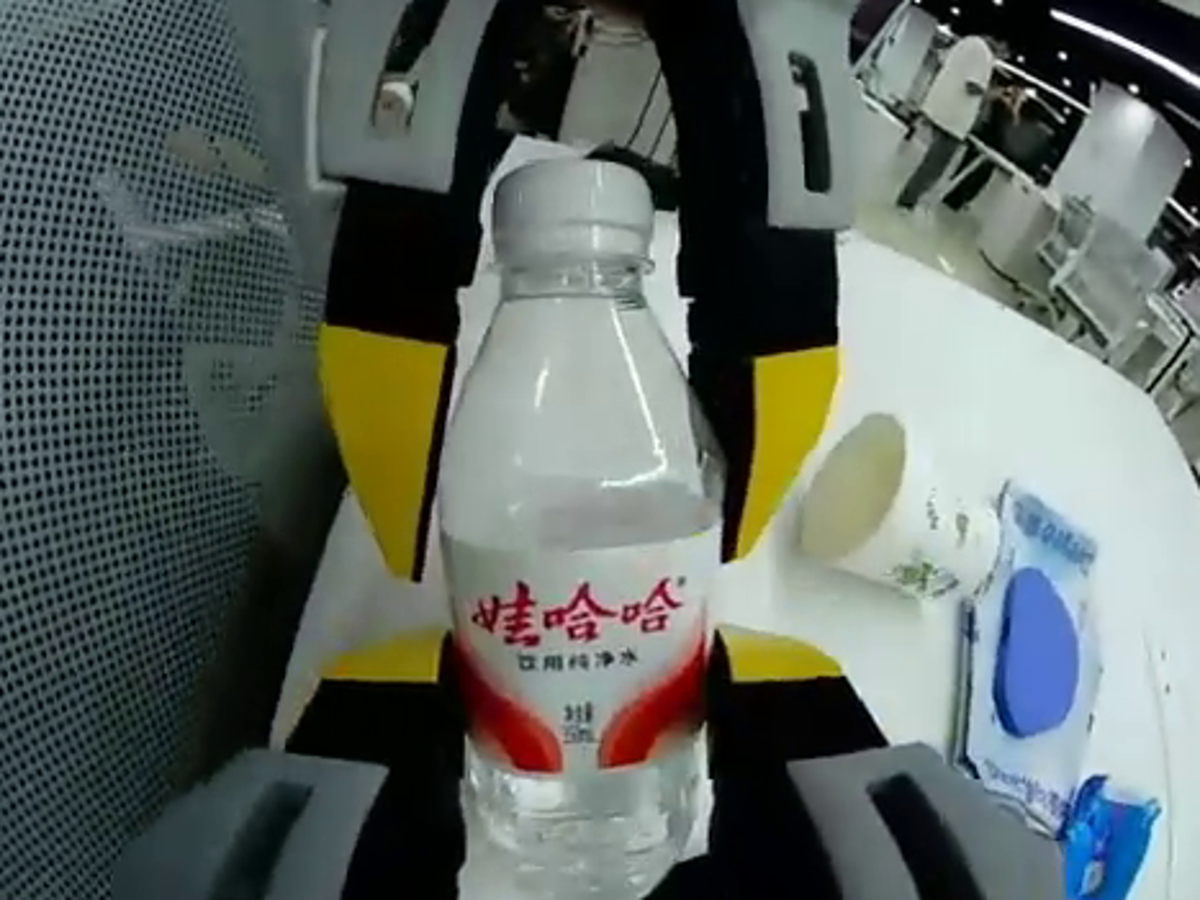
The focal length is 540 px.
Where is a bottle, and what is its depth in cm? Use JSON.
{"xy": [582, 466], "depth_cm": 8.4}
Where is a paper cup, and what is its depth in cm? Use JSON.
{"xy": [885, 518], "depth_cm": 17.6}
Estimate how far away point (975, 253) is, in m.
3.243
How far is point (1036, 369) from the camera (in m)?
0.456
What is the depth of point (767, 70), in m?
0.081
